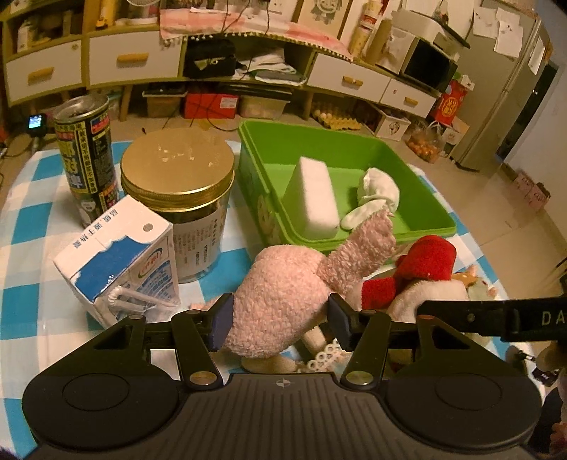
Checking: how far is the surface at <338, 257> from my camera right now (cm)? The camera is 15.2 centimetres from the surface at <338, 257>.
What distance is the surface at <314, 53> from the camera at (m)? 0.929 metres, roughly.
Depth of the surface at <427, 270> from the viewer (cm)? Close to 16.0 centimetres.
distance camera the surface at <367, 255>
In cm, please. Looks like 14.5 centimetres.
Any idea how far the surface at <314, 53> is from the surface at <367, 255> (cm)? Close to 112.9 centimetres.
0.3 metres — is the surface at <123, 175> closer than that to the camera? yes
